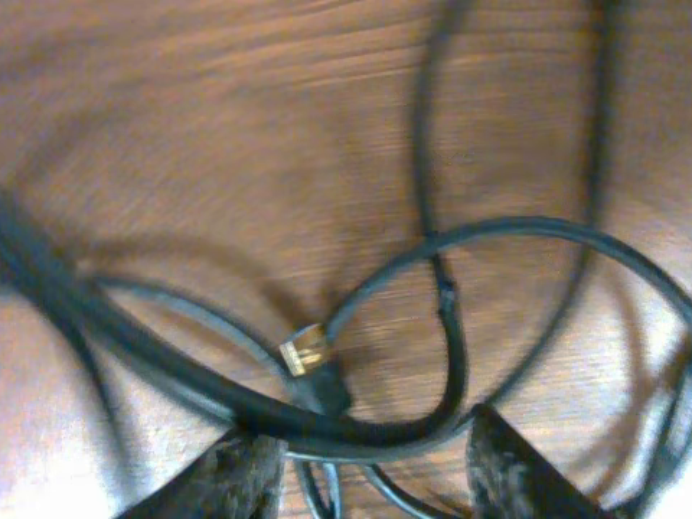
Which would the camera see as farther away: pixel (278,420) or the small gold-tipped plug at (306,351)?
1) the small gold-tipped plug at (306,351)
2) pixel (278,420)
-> 1
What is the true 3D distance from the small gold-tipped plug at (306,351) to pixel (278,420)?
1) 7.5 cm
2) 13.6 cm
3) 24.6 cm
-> 1
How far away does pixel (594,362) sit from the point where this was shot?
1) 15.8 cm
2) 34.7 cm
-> 1
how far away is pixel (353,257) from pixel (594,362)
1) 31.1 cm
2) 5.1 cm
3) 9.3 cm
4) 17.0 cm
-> 3
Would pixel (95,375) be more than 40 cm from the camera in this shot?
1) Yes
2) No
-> 2
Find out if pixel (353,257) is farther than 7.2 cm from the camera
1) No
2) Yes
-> 2
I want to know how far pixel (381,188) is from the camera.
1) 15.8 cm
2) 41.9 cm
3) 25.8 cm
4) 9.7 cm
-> 1
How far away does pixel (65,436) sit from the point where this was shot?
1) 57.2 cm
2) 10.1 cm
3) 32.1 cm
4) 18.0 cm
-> 4
